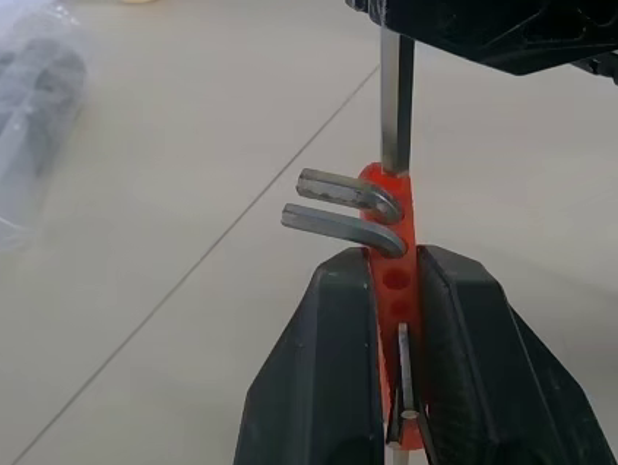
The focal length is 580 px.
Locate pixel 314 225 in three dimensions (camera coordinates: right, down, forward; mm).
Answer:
(1, -1, 89)

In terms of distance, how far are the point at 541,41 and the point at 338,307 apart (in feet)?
0.169

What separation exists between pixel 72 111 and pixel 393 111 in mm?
425

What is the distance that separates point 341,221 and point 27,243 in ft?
1.085

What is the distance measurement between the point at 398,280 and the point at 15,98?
16.73 inches

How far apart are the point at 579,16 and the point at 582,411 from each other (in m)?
0.058

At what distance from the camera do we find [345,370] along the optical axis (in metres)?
0.064

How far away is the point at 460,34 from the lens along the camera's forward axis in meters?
0.081

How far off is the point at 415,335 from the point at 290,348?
24mm

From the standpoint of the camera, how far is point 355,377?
63mm

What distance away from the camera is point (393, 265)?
8.8cm

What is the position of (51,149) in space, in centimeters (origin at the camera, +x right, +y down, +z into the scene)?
(-18.5, -6.0, 42.1)

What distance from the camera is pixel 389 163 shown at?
9.5 centimetres

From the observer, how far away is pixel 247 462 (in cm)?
6.0

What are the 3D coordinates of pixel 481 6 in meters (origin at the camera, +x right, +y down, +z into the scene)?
(0.024, -0.031, 0.077)

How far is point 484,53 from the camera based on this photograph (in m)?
0.079

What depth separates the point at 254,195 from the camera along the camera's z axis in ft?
1.256

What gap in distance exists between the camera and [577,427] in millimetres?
60
